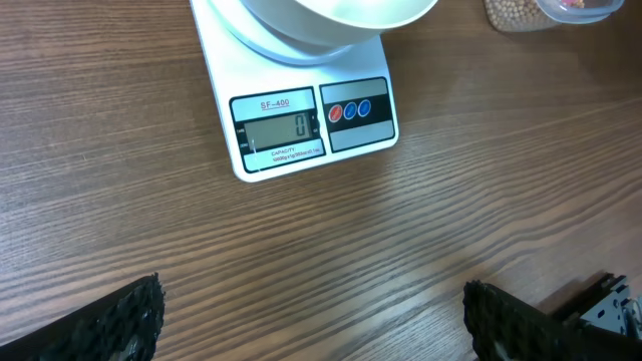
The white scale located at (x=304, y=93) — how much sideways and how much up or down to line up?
Left by 13 millimeters / up by 22 millimeters
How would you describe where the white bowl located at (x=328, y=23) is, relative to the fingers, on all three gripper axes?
Right by 4 millimeters / up by 72 millimeters / forward by 127 millimeters
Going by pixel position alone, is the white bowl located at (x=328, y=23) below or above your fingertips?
Above
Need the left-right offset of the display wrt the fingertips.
Left by 36 millimeters
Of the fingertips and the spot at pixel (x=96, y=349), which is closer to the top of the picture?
The fingertips
